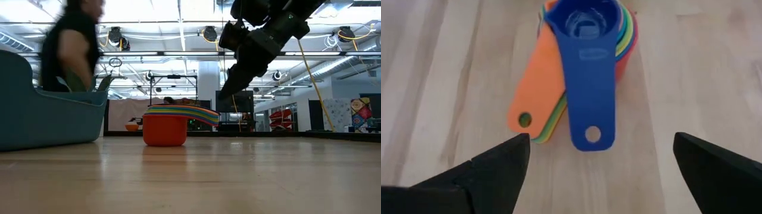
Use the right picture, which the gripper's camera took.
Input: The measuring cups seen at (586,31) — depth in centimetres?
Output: 17.6
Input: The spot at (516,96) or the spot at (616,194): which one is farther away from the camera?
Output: spot at (616,194)
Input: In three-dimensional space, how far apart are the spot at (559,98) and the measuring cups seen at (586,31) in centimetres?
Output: 6.4
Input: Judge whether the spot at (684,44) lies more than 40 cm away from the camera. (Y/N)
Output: N
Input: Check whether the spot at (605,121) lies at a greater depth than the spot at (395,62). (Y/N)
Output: N
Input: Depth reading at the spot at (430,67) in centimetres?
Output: 24.5
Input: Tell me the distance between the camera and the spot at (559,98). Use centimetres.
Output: 15.1
